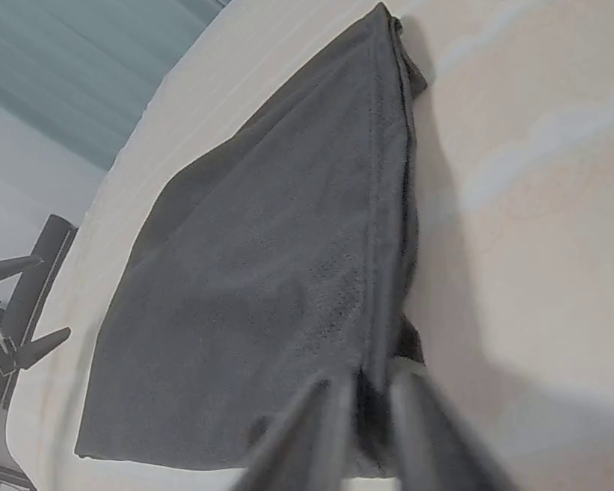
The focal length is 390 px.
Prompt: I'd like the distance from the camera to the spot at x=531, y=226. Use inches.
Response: 3.9 inches

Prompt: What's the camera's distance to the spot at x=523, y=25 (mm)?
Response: 126 millimetres

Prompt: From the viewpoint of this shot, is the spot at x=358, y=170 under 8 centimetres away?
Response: No

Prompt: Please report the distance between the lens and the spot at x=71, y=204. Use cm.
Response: 237.9 centimetres

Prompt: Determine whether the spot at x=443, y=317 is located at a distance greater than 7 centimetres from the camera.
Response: Yes

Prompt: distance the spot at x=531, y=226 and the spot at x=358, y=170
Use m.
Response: 0.068 metres

